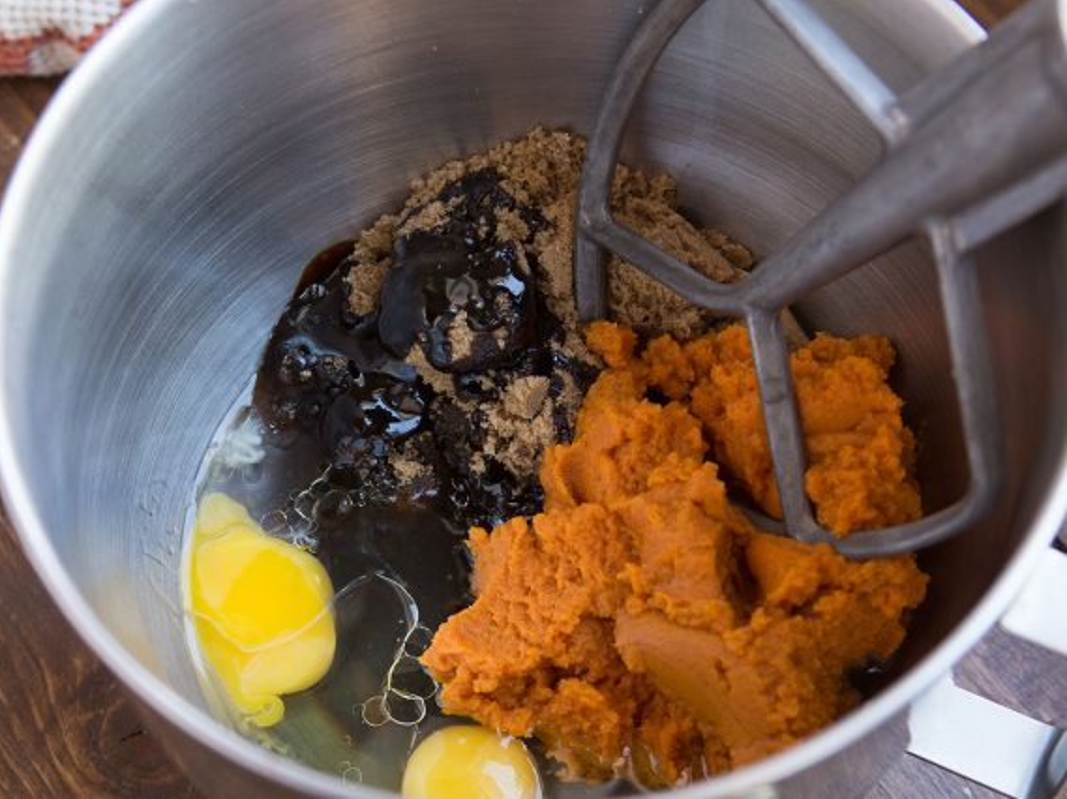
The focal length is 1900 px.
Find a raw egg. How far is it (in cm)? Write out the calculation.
Position in the image: (257, 610)
Edges: (220, 494), (282, 717)
Size in pixels = √((282 - 220)² + (717 - 494)²) = 231 px
True size ≈ 5.8 cm
Depth = focal length · true size / size in pixels = 1900 · 5.8 / 231 = 47.7 cm
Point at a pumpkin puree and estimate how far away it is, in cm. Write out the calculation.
Position in the image: (689, 567)
Edges: (505, 732), (891, 364)
Size in pixels = √((891 - 505)² + (732 - 364)²) = 533 px
True size ≈ 12.3 cm
Depth = focal length · true size / size in pixels = 1900 · 12.3 / 533 = 43.8 cm
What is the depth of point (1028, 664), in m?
0.457
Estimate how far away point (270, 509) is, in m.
0.490
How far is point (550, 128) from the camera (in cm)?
49.6
